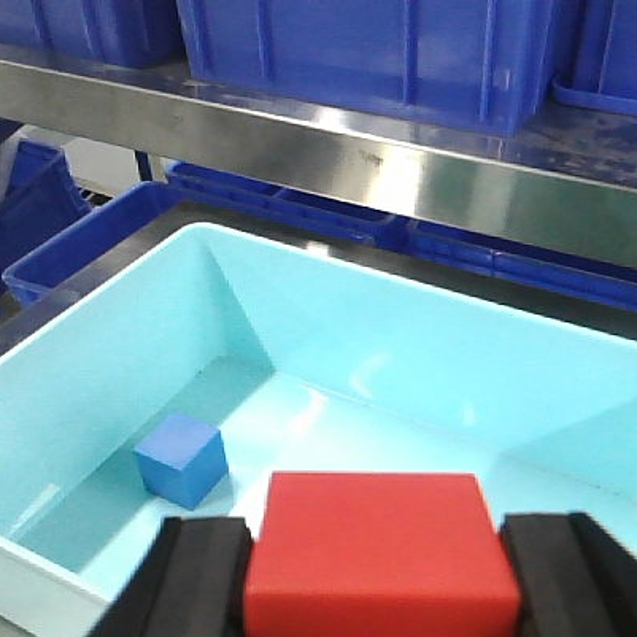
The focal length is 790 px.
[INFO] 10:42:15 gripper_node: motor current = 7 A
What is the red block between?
The red block is between the two black gripper fingers.

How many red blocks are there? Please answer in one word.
One

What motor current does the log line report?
The log line reports a motor current of 7 A.

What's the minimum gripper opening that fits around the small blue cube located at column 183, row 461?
roughly 5.3cm

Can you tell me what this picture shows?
A gripper holds a red block over a light blue bin with a blue cube inside, with dark blue plastic bins and a metal shelf behind it.

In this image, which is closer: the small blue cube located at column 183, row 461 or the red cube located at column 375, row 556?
That would be the red cube.

